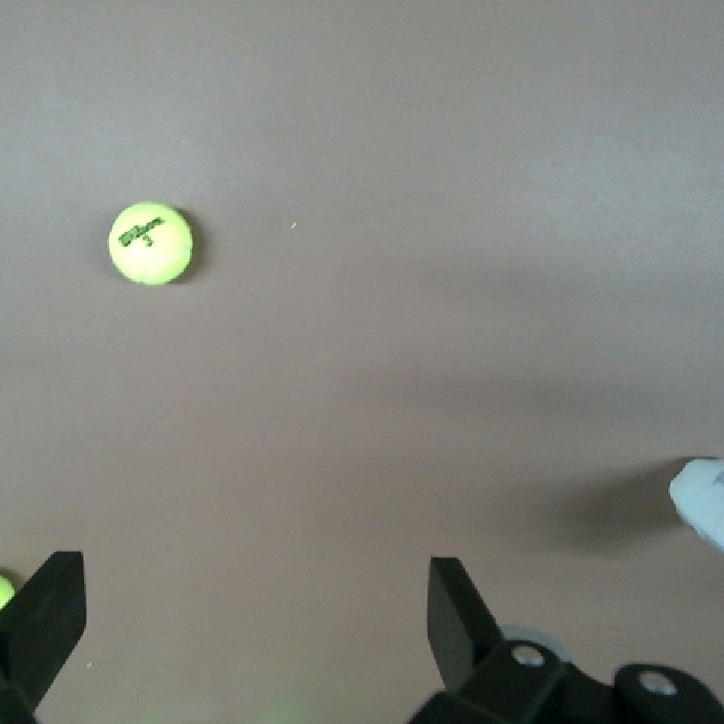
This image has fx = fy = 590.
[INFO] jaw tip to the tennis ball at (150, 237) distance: 36.6 cm
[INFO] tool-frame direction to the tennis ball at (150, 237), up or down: up
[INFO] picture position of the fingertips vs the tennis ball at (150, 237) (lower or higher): lower
